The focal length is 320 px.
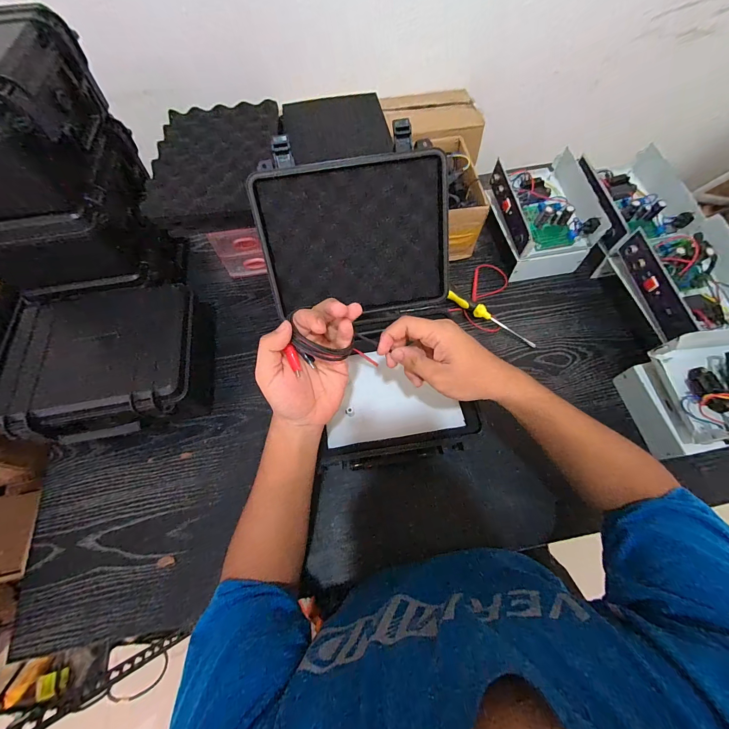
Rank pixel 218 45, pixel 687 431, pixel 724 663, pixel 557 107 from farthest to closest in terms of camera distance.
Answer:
pixel 557 107 → pixel 218 45 → pixel 687 431 → pixel 724 663

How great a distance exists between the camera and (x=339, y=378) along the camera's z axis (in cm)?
35.2

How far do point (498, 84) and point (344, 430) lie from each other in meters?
1.36

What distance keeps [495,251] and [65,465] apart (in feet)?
2.91

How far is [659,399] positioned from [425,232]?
0.44 metres

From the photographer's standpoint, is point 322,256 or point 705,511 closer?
point 705,511

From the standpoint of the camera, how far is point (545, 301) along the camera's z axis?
65.0cm

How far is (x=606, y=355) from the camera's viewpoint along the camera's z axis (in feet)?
1.96

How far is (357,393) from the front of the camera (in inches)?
19.82

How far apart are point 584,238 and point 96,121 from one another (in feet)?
2.76

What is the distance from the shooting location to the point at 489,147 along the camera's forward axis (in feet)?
4.10

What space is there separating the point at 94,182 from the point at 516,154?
1.33 meters

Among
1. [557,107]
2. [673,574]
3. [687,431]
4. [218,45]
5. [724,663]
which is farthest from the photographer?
[557,107]

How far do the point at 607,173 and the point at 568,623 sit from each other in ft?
2.61

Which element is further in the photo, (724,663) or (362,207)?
(362,207)

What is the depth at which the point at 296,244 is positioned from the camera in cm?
49.1

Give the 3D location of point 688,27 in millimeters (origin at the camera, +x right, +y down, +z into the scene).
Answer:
(924, -962, 927)

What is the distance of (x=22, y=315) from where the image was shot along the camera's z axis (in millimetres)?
535

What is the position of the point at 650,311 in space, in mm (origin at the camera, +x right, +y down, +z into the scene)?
(483, -90, 550)

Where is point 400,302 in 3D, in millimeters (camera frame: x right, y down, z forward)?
(59, -103, 537)

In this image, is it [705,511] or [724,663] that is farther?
[705,511]

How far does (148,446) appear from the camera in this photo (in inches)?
21.89

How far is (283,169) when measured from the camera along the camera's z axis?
0.44 m
